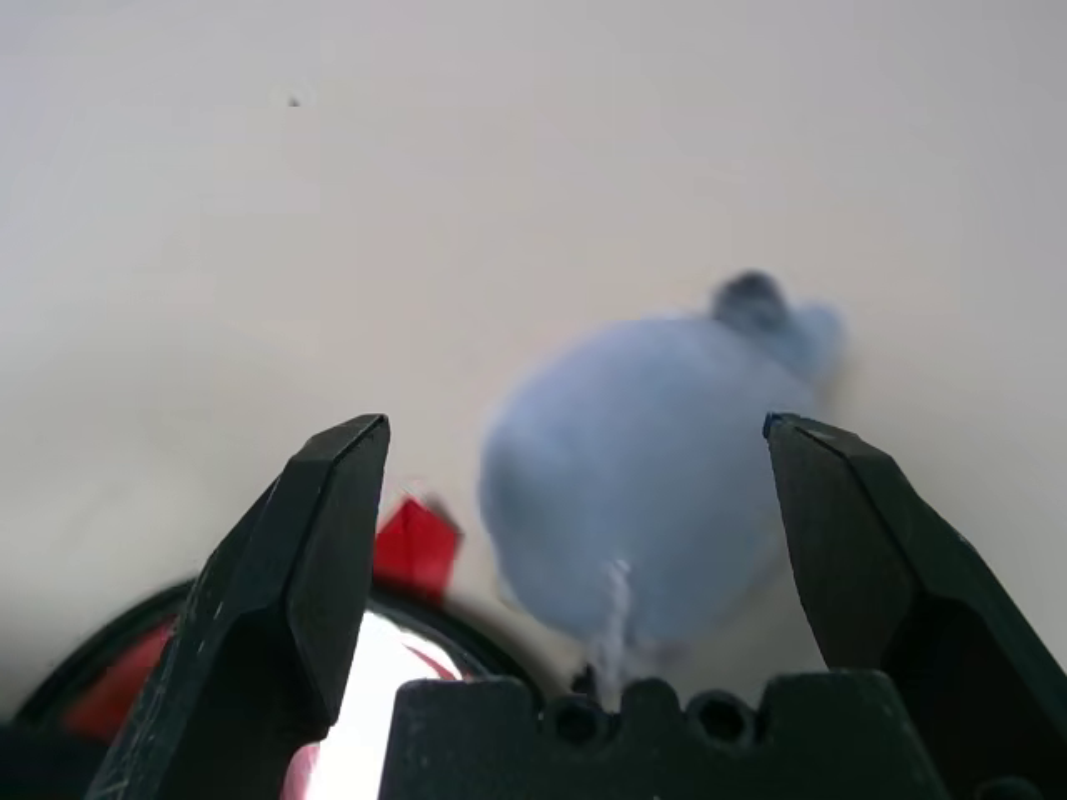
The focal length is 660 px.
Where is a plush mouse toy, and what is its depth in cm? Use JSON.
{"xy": [642, 485], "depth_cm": 19.0}
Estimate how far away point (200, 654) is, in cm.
6.8
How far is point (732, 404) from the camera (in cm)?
19.4
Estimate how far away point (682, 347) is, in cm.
20.3
